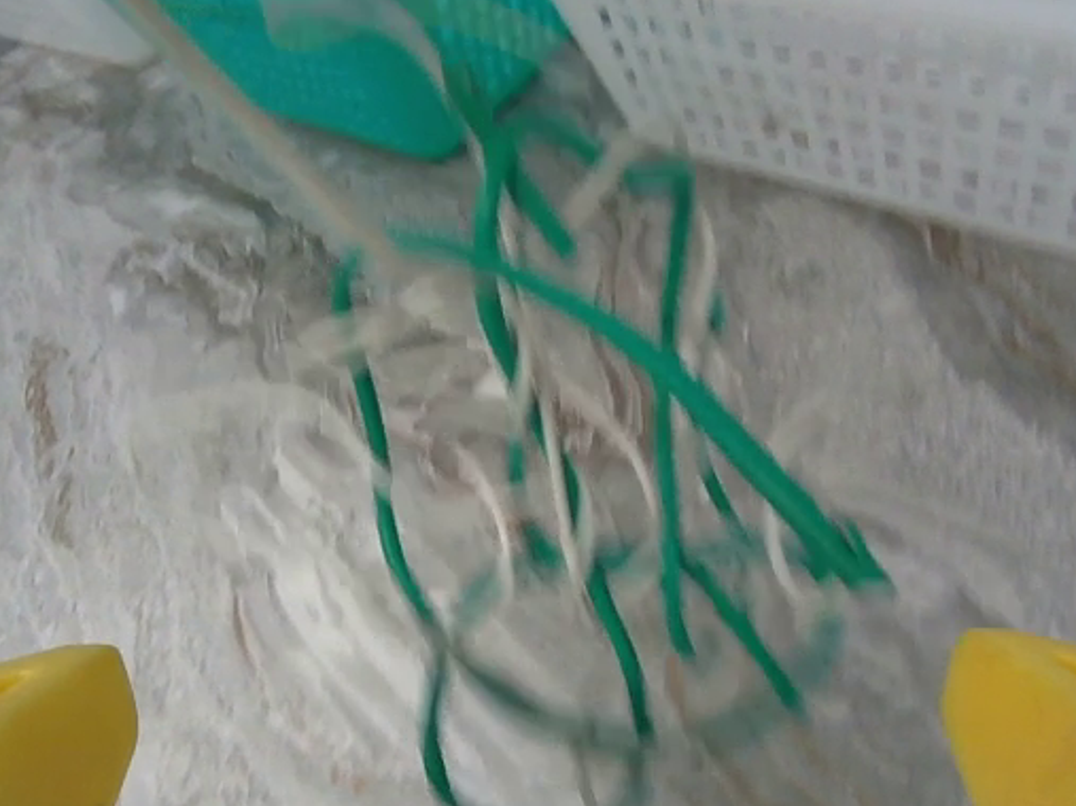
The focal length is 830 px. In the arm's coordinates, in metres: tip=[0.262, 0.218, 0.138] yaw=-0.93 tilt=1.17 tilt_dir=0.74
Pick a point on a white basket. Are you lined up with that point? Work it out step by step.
White basket: at (958, 41)
Spot straight below the gripper: below the picture
Offset right in the picture ≈ 0.098 m
Offset up in the picture ≈ 0.148 m
Picture right, in the arm's axes = (cos(yaw), sin(yaw)) = (cos(-0.93), sin(-0.93)) = (0.598, -0.802)
Picture up, in the arm's axes = (-sin(yaw), cos(yaw)) = (0.802, 0.598)
Move = offset right × picture right + offset up × picture up = 0.098 × (0.598, -0.802) + 0.148 × (0.802, 0.598) = (0.177, 0.010) m
Target = tip + move = (0.262, 0.218) + (0.177, 0.010) = (0.439, 0.228) m
Distance to move = √(0.177² + 0.010²) = 0.177 m
Lined up (within 0.02 m)? 0.177 ≥ 0.02, so no
